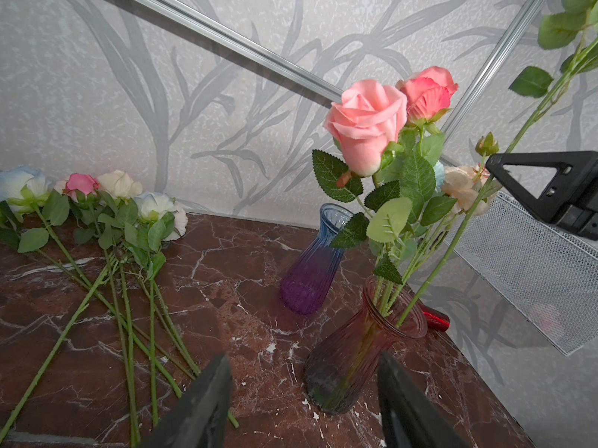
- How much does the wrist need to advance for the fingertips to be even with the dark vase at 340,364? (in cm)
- approx. 19.0 cm
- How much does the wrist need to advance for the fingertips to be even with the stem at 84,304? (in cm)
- approx. 22.4 cm
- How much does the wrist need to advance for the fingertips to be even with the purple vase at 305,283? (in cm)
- approx. 34.8 cm
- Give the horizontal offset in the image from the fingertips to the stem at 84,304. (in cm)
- left: 32.1 cm
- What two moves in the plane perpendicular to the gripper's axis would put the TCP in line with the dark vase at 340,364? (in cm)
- right: 6.0 cm / down: 26.5 cm
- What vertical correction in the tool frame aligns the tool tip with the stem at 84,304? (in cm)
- down: 17.9 cm
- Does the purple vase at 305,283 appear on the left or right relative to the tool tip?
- right
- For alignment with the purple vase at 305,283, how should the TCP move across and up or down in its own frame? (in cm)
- right: 1.0 cm / down: 24.8 cm
